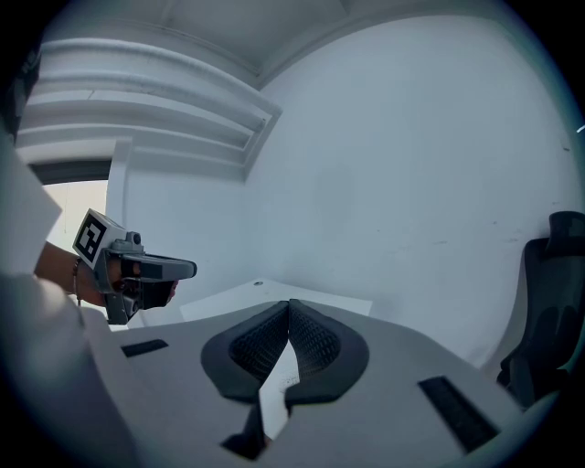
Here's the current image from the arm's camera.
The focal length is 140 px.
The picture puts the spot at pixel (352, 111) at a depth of 56.7 cm.
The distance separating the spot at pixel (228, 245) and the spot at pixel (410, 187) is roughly 120.8 cm.
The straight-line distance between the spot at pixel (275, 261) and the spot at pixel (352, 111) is 108.5 cm.
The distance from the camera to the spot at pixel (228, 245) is 104.0 cm.
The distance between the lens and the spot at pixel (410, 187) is 47.5 cm.
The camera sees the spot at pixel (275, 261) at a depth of 103.0 cm.
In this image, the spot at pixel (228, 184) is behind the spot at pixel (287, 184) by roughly 18.7 cm.
